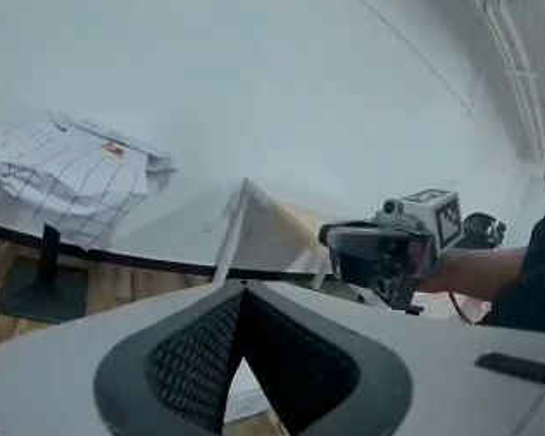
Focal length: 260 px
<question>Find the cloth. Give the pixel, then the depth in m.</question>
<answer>(52, 166), 0.6 m</answer>
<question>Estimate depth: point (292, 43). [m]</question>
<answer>Approximately 1.3 m</answer>
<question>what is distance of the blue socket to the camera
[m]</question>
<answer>Not in the image</answer>
